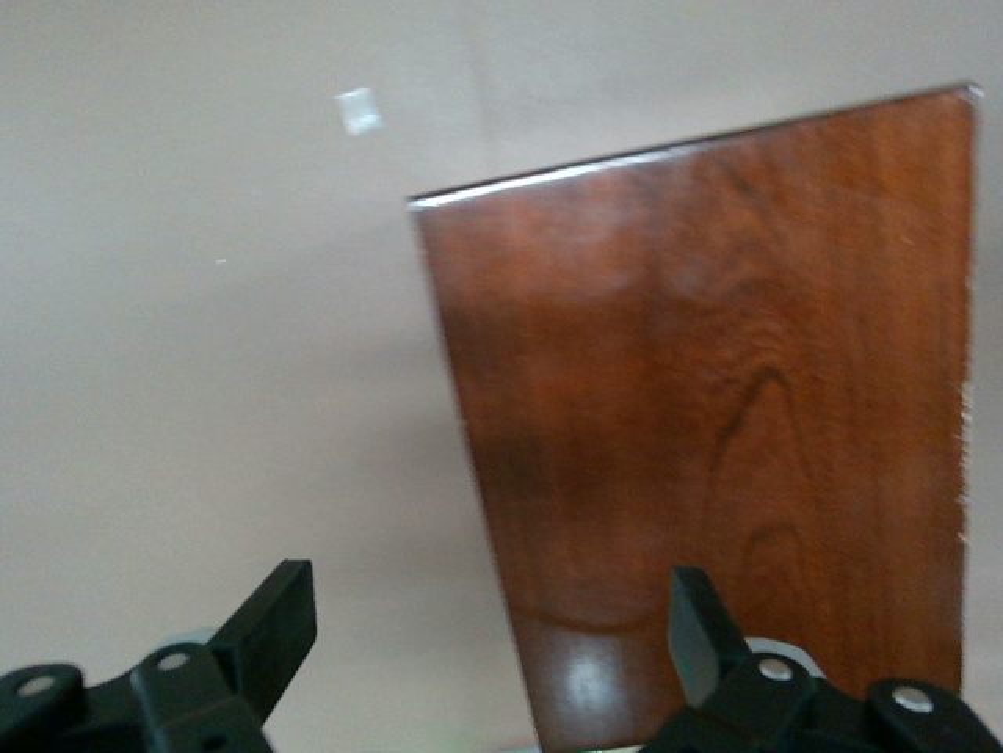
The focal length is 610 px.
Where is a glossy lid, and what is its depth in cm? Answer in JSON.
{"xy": [704, 408], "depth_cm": 30.8}
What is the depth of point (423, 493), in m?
0.553
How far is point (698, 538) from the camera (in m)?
0.330
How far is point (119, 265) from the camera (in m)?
0.499
